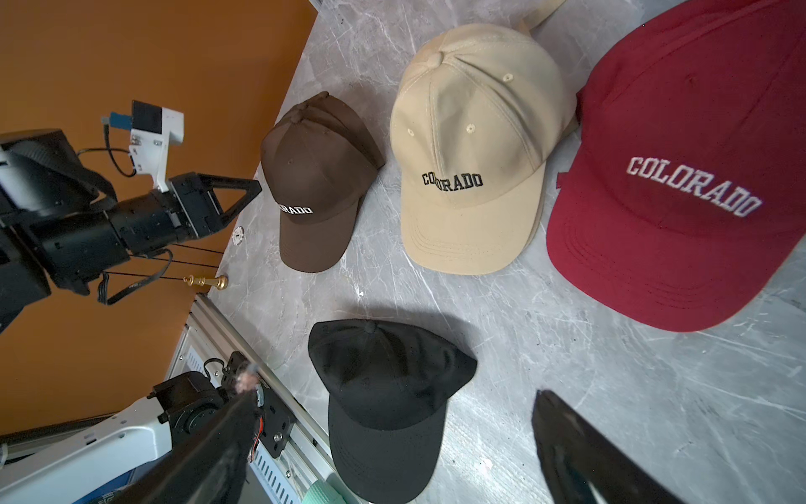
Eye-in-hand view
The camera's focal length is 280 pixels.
If one person said the brown cap at x=320, y=153 is left of the beige cap at x=485, y=103 and another said the beige cap at x=485, y=103 is left of the brown cap at x=320, y=153, which claim would be right, the first claim or the second claim?
the first claim

Scanning the photo from the right edge inward, does the brown cap at x=320, y=153 show up earlier than the beige cap at x=485, y=103?
no

The red cap at x=678, y=221 lands on which side, right or left, if the image is flipped side-to-side?
left

Counting pixel rows from the top of the image, which of the plain black fabric baseball cap at x=390, y=370 or the beige cap at x=485, y=103 has the lower row index?
the beige cap

Is it untrue that the red cap at x=678, y=221 is not right of the plain black fabric baseball cap at x=390, y=370?
yes

